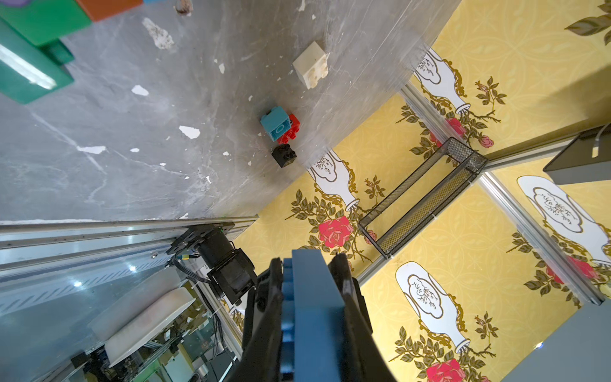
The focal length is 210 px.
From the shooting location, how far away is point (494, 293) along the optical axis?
761 mm

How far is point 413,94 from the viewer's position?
81.5 cm

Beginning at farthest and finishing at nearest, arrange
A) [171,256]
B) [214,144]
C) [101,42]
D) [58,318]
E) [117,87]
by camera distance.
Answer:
[171,256], [58,318], [214,144], [117,87], [101,42]

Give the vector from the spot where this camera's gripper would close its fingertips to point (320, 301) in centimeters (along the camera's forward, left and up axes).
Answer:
(-1.3, -0.5, 0.8)

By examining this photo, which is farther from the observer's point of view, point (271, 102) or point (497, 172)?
point (497, 172)

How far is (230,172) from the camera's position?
33.6 centimetres

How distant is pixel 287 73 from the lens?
0.24 m

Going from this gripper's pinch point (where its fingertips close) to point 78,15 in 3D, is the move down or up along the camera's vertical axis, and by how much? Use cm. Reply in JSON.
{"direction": "up", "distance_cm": 10.5}

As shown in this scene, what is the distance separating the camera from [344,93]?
413 millimetres

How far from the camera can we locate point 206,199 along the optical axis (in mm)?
353

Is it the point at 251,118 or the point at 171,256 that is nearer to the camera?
the point at 251,118

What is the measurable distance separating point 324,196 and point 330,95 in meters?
0.49

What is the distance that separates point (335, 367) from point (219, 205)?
0.39m

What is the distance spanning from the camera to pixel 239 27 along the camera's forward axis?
0.15m

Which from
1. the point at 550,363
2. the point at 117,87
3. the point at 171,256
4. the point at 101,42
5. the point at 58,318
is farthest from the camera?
the point at 550,363

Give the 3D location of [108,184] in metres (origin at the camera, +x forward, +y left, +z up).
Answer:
(0.185, 0.172, 0.001)

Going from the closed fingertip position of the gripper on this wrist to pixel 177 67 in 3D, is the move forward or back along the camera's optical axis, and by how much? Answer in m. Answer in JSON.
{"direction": "forward", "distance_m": 0.051}

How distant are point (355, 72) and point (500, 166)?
641 millimetres

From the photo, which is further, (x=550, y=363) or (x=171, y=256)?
(x=550, y=363)

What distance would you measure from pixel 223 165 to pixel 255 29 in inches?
7.02

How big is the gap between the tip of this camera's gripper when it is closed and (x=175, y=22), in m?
0.16

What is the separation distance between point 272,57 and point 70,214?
219 millimetres

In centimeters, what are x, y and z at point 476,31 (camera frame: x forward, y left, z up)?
(52.8, -42.1, 35.6)

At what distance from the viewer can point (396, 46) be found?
1.349 ft

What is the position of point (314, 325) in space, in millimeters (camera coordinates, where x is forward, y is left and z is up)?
(76, -3, -47)

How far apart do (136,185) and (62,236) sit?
74mm

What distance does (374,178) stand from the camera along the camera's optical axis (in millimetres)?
826
